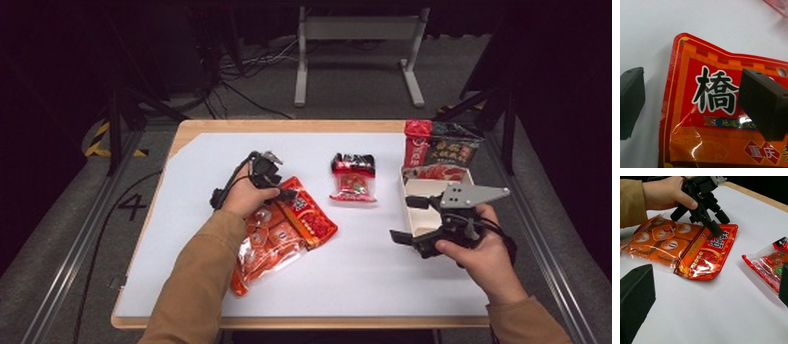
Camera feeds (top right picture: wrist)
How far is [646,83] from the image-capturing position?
10.2 cm

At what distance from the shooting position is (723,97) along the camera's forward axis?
0.352 feet

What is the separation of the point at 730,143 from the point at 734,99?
0.030 metres

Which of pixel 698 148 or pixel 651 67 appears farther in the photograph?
pixel 651 67

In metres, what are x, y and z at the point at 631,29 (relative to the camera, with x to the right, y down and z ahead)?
(-0.057, -0.043, 0.113)

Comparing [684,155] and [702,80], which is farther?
[702,80]

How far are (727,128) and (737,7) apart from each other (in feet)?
0.387

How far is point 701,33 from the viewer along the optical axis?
13.0 centimetres

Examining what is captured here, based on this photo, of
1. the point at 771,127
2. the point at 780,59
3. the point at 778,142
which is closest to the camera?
the point at 771,127

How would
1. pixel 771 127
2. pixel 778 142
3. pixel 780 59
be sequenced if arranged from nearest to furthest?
pixel 771 127, pixel 778 142, pixel 780 59

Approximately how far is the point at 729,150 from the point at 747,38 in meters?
0.098

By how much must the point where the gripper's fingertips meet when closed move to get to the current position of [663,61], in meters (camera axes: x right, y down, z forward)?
(-0.020, -0.012, 0.004)

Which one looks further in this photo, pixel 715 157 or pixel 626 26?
pixel 626 26

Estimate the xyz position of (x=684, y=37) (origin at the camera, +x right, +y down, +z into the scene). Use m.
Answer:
(-0.013, -0.031, 0.100)

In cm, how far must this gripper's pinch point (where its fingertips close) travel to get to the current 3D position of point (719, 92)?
2.3

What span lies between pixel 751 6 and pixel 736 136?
12.8 centimetres

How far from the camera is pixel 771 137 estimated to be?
77 mm

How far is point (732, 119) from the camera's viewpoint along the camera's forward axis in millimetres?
102

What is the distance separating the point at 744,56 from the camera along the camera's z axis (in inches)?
5.09

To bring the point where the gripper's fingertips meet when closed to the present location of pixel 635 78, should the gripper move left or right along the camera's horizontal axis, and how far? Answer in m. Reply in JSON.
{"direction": "left", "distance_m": 0.025}

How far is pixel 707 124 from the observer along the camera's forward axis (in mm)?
96

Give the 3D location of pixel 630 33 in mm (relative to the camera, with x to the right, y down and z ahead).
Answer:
(-58, -40, 112)

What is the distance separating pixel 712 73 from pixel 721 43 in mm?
35

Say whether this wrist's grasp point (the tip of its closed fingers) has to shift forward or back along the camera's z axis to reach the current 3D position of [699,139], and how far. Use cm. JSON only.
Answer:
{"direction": "back", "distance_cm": 1.8}

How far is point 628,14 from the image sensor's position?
0.117m

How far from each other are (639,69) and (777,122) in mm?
76

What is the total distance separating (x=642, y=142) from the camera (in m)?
0.089
